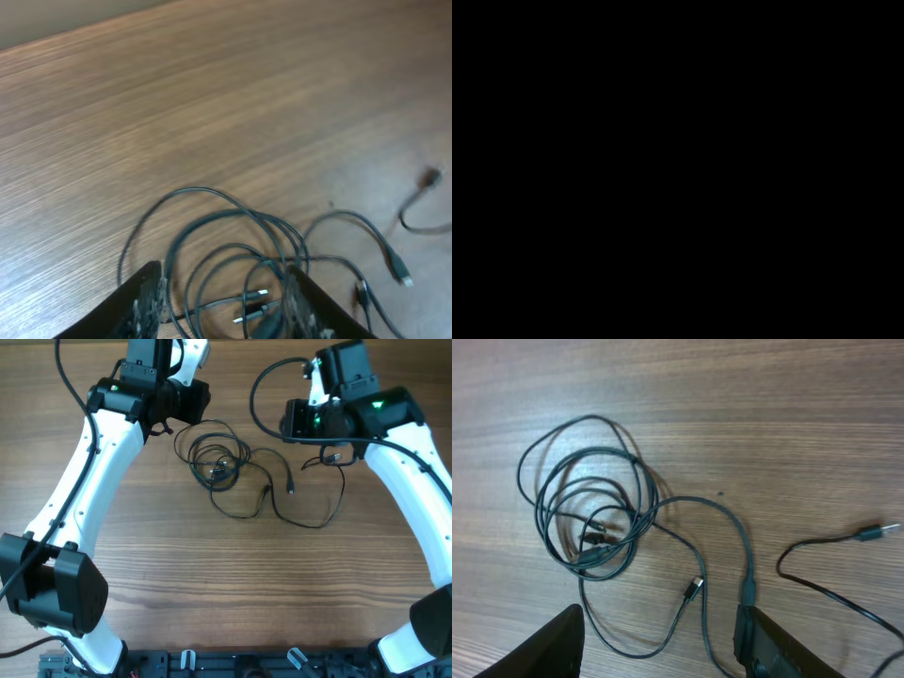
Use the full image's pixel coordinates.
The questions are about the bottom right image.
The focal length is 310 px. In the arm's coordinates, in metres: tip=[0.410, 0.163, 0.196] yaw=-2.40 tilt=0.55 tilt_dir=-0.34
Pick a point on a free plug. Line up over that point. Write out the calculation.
Free plug: at (874, 531)
Going straight down, the gripper lands at: (724, 555)
Offset right in the image: about 0.123 m
Offset up in the image: about 0.024 m
Image right, in the arm's axes = (cos(yaw), sin(yaw)) = (cos(-2.40), sin(-2.40)) = (-0.737, -0.675)
Image up, in the arm's axes = (-sin(yaw), cos(yaw)) = (0.675, -0.737)
Move = offset right * image right + offset up * image up = 0.123 * (-0.737, -0.675) + 0.024 * (0.675, -0.737) = (-0.074, -0.101) m
Target = tip + move = (0.410, 0.163) + (-0.074, -0.101) = (0.336, 0.062) m
Length of the move = sqrt((-0.074)^2 + (-0.101)^2) = 0.125 m
Lined up before moving (within 0.02 m)? 0.125 >= 0.02, so no
